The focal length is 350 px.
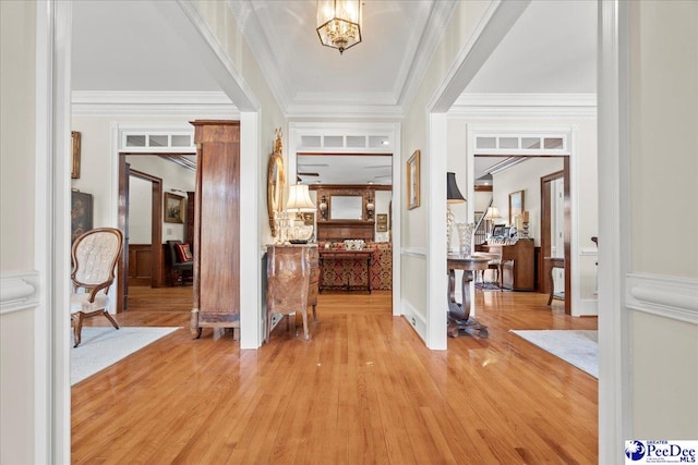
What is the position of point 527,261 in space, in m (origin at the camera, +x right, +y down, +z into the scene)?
(3.32, 0.55, 6.59)

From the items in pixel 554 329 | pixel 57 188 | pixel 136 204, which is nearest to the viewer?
pixel 57 188

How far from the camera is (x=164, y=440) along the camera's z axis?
1.67m

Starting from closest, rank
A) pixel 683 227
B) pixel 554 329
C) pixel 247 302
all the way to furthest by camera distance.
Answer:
pixel 683 227
pixel 247 302
pixel 554 329

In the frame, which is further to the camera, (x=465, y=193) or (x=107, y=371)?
(x=465, y=193)

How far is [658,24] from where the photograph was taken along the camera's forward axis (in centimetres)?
86

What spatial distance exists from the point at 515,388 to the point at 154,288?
6814 millimetres

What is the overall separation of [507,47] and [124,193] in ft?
16.1

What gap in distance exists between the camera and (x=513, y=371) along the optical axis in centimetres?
254

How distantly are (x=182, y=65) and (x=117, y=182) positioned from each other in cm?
195

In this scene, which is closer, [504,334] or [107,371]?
[107,371]

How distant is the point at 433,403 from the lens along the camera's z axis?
2023 mm

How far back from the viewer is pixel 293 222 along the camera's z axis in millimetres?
3953

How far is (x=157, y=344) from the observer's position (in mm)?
3227

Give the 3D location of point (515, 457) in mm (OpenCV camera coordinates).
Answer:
(717, 973, 1526)

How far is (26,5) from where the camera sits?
0.94m

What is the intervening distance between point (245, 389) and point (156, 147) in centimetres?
386

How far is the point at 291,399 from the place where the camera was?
6.86 feet

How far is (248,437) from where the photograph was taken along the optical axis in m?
1.68

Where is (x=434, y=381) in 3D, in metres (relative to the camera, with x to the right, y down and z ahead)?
(0.57, 0.99, 2.35)

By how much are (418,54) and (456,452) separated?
3.19 metres

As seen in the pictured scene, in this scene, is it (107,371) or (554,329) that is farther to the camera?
(554,329)

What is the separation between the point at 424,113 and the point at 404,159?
1.23 m
